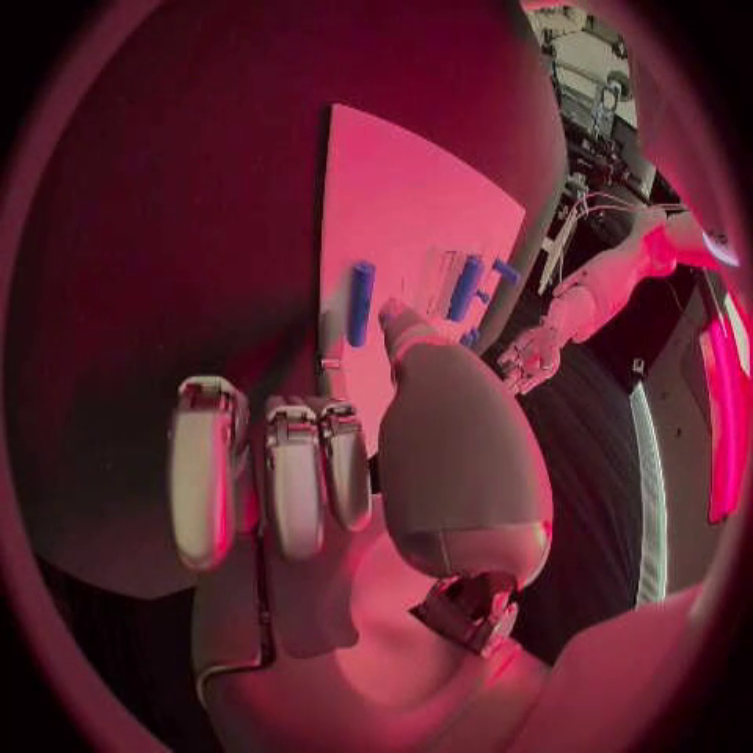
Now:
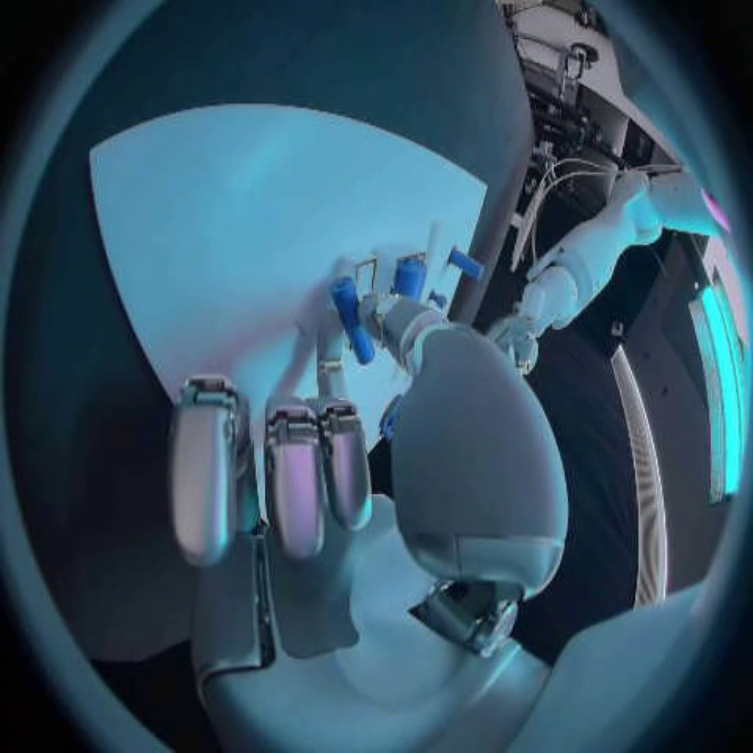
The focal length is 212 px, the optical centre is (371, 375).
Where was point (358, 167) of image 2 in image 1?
[450, 187]
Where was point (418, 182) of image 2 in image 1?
[479, 203]
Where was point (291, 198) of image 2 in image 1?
[416, 197]
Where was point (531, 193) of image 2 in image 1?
[562, 219]
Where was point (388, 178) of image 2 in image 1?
[464, 198]
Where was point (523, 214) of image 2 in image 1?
[553, 238]
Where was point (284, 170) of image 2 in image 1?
[416, 179]
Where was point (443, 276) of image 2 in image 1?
[486, 280]
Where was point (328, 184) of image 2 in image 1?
[434, 194]
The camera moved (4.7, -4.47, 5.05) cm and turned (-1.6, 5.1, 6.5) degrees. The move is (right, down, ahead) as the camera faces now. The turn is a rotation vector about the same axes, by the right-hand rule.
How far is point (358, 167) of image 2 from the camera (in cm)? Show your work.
Same point in image 1: (450, 187)
Lens distortion: too large to triangulate
Depth ≈ 10.0 cm
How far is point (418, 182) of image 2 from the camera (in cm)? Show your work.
Same point in image 1: (479, 203)
Lens distortion: too large to triangulate
Depth ≈ 14.2 cm
